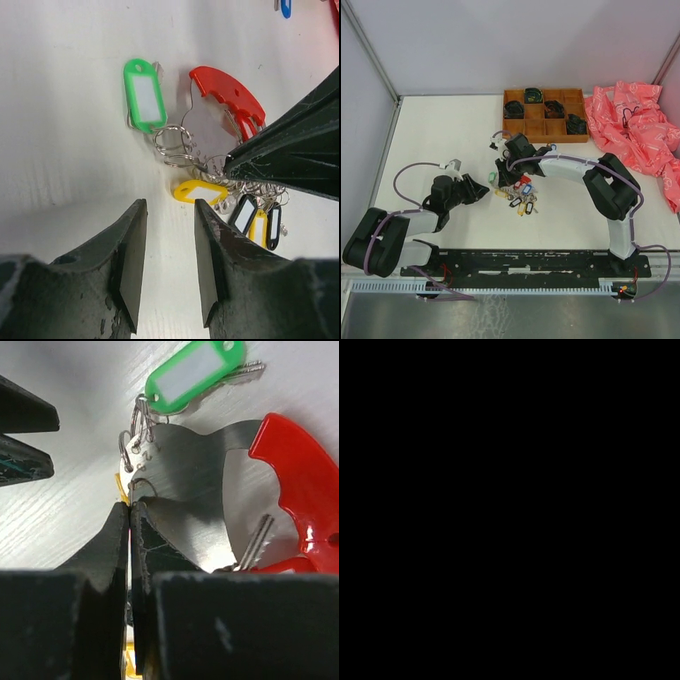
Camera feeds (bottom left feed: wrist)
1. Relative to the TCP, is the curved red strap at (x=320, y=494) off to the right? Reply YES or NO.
YES
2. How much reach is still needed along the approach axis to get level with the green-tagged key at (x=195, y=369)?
Roughly 0.051 m
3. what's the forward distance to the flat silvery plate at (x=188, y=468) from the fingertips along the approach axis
Roughly 0.023 m
